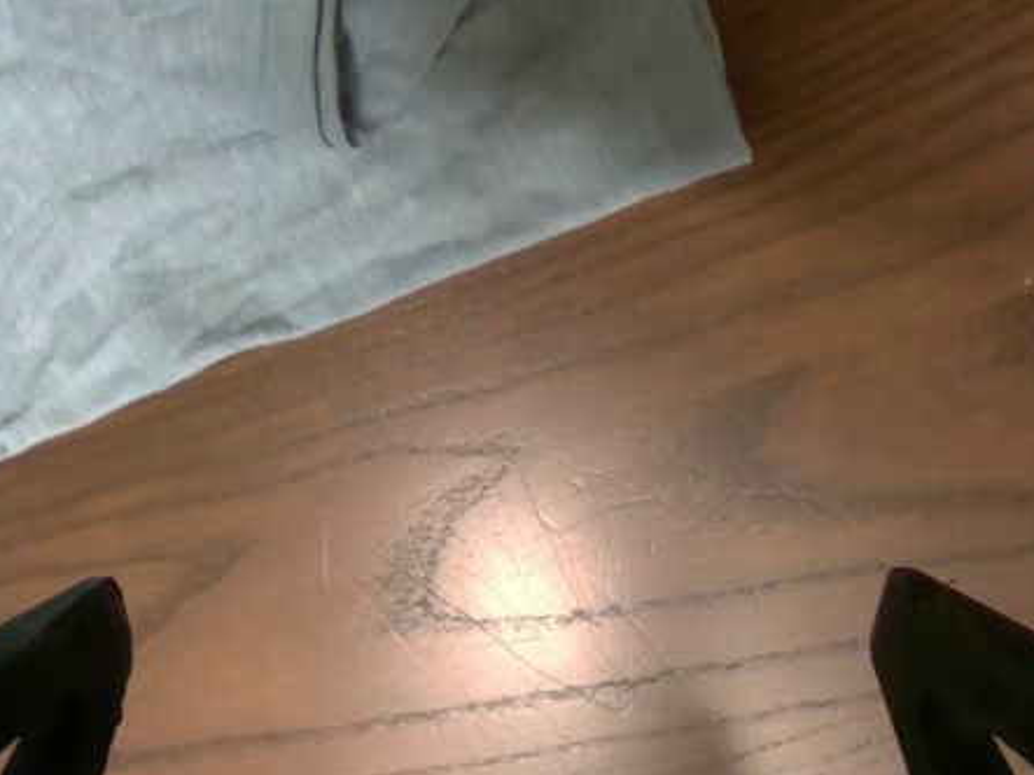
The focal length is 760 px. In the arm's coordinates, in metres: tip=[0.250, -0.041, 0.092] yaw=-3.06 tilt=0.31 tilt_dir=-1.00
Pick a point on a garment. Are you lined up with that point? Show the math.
Garment: at (124, 159)
Going straight down, the gripper lands at: (556, 429)
Gap right in the image ≈ -0.116 m
Gap up in the image ≈ 0.070 m
Image right, in the arm's axes = (cos(yaw), sin(yaw)) = (cos(-3.06), sin(-3.06)) = (-0.997, -0.082)
Image up, in the arm's axes = (-sin(yaw), cos(yaw)) = (0.082, -0.997)
Move = gap right × image right + gap up × image up = -0.116 × (-0.997, -0.082) + 0.070 × (0.082, -0.997) = (0.121, -0.060) m
Target = tip + move = (0.250, -0.041) + (0.121, -0.060) = (0.371, -0.101) m
Length of the move = √(0.121² + (-0.060)²) = 0.135 m
Lined up (within 0.02 m)? 0.135 ≥ 0.02, so no
